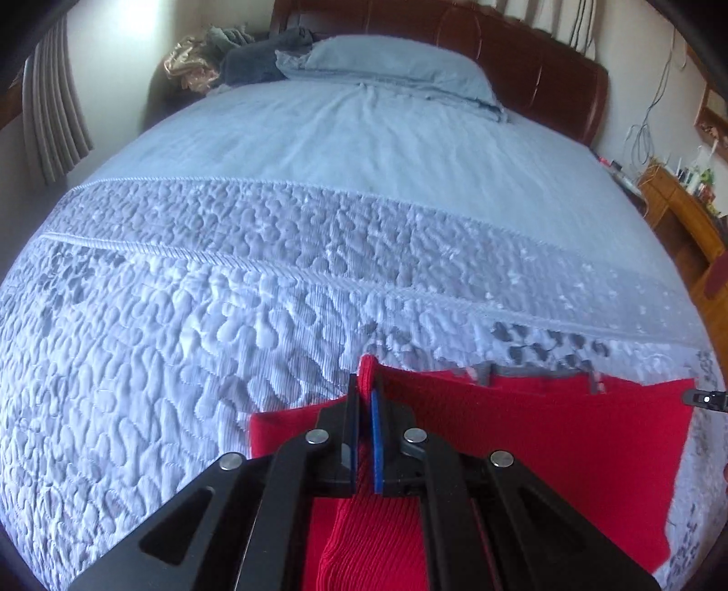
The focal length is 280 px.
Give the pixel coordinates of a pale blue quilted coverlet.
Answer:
(227,272)

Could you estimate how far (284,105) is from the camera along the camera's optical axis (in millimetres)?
546

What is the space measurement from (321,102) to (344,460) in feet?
2.57

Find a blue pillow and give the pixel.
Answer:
(401, 68)

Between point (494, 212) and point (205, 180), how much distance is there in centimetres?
44.0

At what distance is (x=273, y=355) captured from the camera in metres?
0.21

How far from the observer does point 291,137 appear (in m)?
0.44

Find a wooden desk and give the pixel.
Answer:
(683, 213)

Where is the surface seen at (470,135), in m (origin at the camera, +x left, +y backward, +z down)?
(-0.271, -0.571, -0.441)

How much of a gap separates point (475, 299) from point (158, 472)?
330 mm

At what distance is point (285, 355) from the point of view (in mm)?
213

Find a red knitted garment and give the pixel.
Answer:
(546, 449)

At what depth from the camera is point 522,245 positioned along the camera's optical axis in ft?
1.14

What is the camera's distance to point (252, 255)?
0.872 feet

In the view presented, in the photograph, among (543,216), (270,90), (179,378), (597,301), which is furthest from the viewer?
(270,90)

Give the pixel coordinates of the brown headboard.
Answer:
[546,59]

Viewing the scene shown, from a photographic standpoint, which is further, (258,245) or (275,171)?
(275,171)

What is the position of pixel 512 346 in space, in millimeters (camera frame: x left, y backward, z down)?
(-152, -255, 37)

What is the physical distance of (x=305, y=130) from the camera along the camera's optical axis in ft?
1.53

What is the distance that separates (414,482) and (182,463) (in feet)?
0.58

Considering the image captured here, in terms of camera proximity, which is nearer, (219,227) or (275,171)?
(219,227)

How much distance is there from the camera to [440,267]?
11.82 inches
